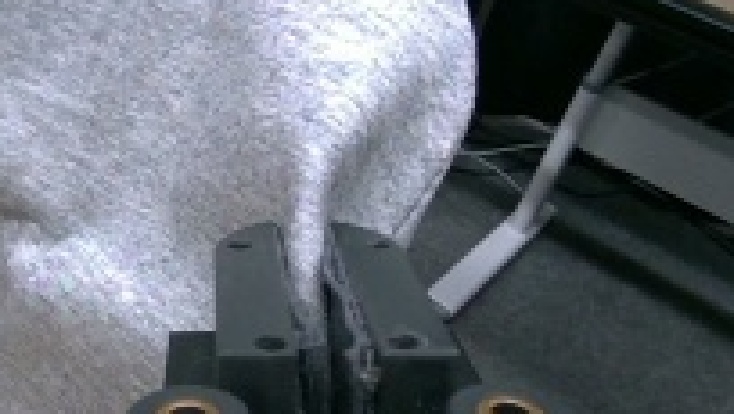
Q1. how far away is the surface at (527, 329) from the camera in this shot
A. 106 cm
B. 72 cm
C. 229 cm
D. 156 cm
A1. D

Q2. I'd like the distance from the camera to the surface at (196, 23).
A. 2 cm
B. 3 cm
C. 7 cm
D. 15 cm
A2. D

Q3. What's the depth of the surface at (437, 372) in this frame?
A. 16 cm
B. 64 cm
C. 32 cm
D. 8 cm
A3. D

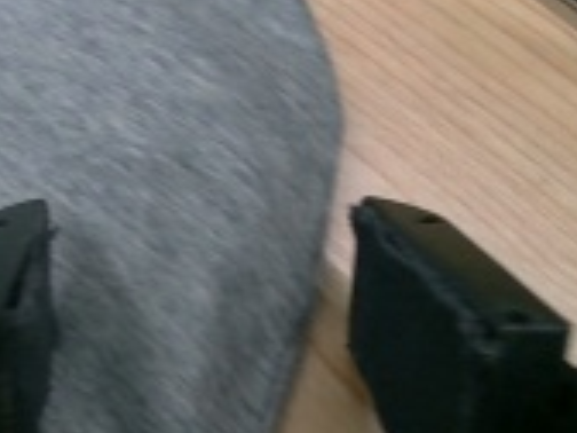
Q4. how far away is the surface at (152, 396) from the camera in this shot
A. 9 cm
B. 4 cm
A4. A

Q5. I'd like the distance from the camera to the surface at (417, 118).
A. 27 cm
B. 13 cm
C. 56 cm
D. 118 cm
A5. B

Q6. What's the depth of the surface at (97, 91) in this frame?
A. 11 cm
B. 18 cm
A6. A

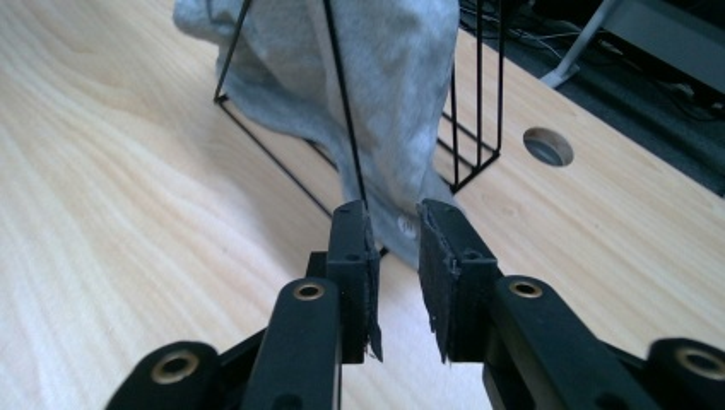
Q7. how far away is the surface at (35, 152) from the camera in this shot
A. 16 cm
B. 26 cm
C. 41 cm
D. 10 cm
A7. B

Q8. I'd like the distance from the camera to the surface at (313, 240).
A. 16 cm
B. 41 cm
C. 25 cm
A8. C

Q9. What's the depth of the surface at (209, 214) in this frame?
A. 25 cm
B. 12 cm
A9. A

